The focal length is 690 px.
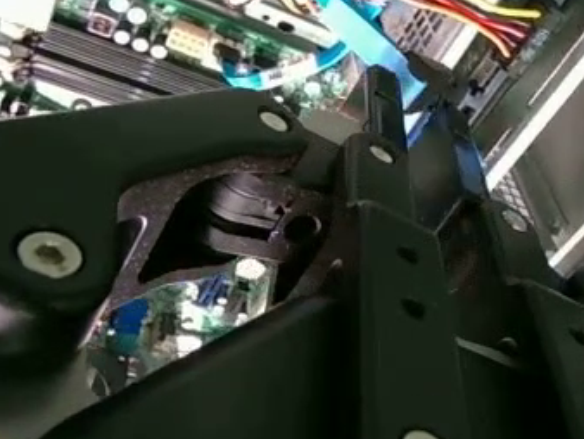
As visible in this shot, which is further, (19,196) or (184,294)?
(184,294)

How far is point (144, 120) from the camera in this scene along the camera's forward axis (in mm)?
97

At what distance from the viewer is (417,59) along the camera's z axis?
156mm

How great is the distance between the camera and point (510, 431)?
82 mm

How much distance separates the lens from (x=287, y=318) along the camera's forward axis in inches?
3.31

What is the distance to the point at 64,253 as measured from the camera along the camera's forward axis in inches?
2.88

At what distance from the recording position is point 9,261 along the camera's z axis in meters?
0.069

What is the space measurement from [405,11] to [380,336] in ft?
0.687

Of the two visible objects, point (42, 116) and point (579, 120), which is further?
point (579, 120)

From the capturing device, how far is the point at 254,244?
11.3cm

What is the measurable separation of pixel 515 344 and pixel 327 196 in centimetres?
3.9

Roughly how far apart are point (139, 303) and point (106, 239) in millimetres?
427

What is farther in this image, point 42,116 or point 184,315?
point 184,315

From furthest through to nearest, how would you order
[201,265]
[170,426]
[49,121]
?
[201,265] → [49,121] → [170,426]

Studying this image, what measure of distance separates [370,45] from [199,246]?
0.251 feet

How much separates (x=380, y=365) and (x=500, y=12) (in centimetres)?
15.0

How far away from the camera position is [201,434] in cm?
6.7

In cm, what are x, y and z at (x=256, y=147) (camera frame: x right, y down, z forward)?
(-0.5, -1.1, 10.7)

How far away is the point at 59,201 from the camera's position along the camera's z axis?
0.079m

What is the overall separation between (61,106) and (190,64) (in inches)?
3.00

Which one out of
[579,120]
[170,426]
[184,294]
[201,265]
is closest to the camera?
[170,426]

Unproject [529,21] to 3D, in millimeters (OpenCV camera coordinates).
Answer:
(71, -59, 194)

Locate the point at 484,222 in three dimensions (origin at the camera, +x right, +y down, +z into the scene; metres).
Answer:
(0.035, 0.000, 0.120)
